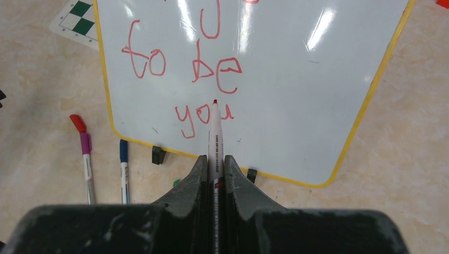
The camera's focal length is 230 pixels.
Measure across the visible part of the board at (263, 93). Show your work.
Real size ≈ 35.4 cm
Edge pixels: (106, 93), (372, 93)
Size in pixels = 372 - 106 = 266 px
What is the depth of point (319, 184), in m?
0.324
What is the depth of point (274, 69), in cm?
26.6
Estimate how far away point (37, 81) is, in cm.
45.4
